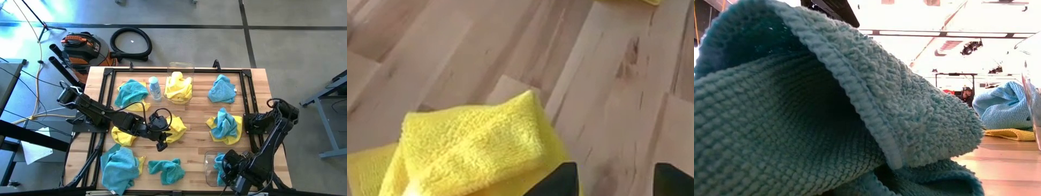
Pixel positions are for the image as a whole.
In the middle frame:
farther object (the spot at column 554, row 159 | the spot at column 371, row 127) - The spot at column 371, row 127
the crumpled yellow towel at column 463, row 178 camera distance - 21.6 centimeters
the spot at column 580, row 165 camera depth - 27.9 centimeters
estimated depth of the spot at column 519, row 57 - 32.4 centimeters
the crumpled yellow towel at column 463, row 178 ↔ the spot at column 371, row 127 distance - 11.0 centimeters
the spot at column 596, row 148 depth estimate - 28.5 centimeters
